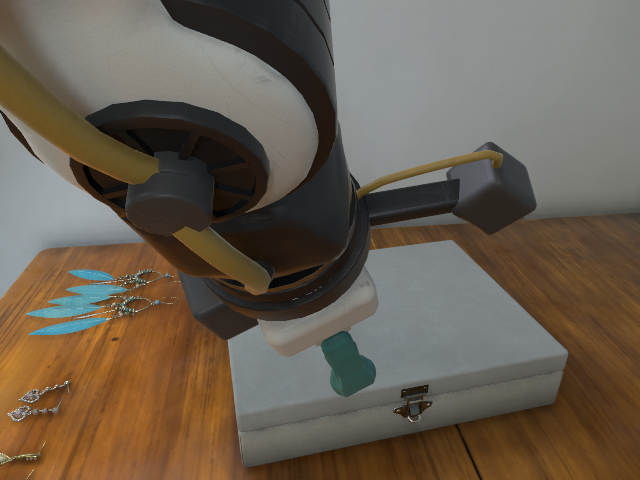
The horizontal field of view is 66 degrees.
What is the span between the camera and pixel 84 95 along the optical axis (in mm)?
79

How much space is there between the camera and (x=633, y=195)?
2.270 feet

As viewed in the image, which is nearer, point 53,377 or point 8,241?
point 53,377

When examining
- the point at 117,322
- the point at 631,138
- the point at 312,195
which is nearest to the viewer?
the point at 312,195

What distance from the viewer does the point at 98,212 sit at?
0.618 metres

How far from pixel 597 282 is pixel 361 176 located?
0.978ft

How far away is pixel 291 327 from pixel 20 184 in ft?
1.795

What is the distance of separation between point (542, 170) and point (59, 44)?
2.236 feet

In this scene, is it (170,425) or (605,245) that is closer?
(170,425)

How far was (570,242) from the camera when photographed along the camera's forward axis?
619mm

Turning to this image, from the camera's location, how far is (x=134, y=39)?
0.072 m

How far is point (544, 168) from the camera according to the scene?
0.660m

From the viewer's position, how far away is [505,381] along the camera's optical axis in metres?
0.359

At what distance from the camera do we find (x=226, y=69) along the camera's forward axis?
0.078 metres

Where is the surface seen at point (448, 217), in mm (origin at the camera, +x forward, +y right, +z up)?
(674, 177, 31)

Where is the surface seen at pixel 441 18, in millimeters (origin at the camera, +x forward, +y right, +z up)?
(566, 140, 255)

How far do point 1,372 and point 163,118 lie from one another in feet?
1.457

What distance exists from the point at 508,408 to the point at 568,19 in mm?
467

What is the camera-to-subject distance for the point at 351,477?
32.8 cm

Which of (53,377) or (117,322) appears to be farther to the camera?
(117,322)

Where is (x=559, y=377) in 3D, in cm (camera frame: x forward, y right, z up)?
(36.9, 18.0, -10.3)

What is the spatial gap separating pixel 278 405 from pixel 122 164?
265mm

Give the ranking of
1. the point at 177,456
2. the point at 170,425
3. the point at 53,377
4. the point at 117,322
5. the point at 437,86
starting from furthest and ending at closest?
the point at 437,86
the point at 117,322
the point at 53,377
the point at 170,425
the point at 177,456
